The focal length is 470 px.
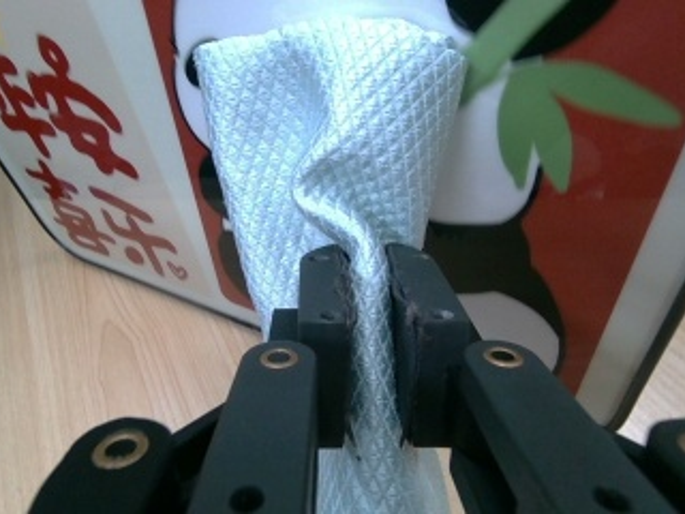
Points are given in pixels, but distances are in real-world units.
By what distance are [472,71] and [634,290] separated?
2.74 inches

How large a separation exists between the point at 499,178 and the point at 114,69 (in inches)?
4.92

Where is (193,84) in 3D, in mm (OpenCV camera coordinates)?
(-44, -51, 135)

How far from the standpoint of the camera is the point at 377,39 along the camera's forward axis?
0.08m

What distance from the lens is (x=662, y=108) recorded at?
84 mm

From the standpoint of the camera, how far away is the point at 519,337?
13.9 cm

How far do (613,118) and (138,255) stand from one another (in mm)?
211

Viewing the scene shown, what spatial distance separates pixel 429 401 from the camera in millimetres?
79

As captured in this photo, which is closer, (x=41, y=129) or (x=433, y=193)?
(x=433, y=193)

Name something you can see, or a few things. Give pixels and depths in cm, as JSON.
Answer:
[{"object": "cloth", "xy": [332, 140], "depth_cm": 8.8}]

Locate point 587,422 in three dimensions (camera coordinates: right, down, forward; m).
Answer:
(0.030, 0.021, 0.058)

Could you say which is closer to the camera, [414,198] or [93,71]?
[414,198]

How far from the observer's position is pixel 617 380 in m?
0.13

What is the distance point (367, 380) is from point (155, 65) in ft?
0.37

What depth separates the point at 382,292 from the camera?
0.09 m

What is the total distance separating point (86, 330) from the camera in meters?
0.25

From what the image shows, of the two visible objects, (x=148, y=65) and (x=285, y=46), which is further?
(x=148, y=65)

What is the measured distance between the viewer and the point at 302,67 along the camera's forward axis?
0.294 ft
